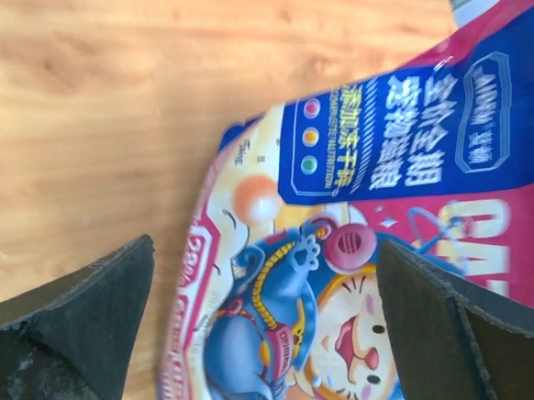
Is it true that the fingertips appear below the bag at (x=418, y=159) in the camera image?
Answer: Yes
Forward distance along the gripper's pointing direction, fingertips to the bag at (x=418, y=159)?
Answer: 9.1 centimeters
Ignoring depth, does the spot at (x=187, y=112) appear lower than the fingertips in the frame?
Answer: No
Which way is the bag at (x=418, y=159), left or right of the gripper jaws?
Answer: Right
